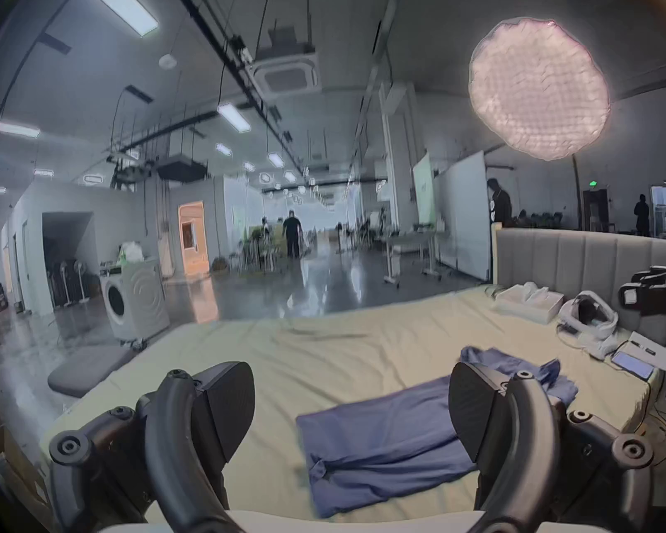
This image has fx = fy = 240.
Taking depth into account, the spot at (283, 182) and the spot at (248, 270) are 3.25 m apart.
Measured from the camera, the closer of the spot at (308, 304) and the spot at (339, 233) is the spot at (308, 304).
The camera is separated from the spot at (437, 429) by 0.39 m.
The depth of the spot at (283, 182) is 7.61 m.
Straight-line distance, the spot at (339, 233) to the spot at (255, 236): 2.59 m.
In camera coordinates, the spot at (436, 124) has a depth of 5.98 m.
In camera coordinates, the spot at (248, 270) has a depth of 6.40 m.
